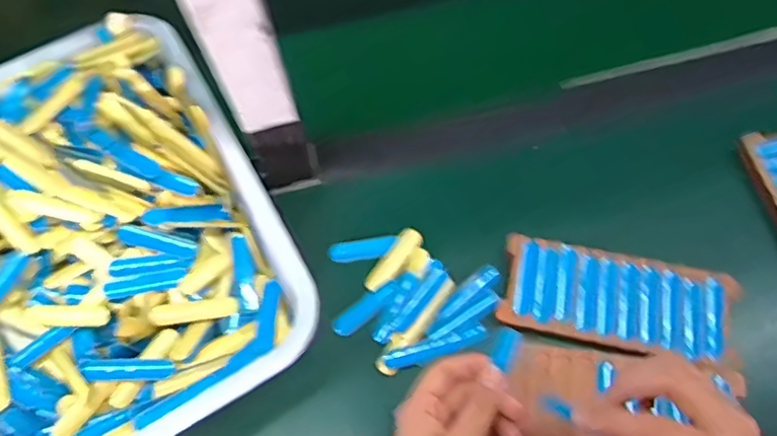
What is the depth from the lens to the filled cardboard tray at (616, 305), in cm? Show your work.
Opposite edges: (495, 311), (739, 358)
Real span parallel to the image plane ~ 19.5 cm
Span in the image = sqrt((739 - 495)**2 + (358 - 311)**2) = 248 px
Focal length ~ 590 px
Depth = focal length * real span / span in the image = 590 * 19.5 / 248 = 46.4 cm
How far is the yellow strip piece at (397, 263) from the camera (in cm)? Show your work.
Opposite edges: (417, 230), (368, 290)
Real span parallel to the image plane ~ 6.4 cm
Span in the image = sqrt((417 - 368)**2 + (290 - 230)**2) = 77 px
Depth = focal length * real span / span in the image = 590 * 6.4 / 77 = 49.0 cm
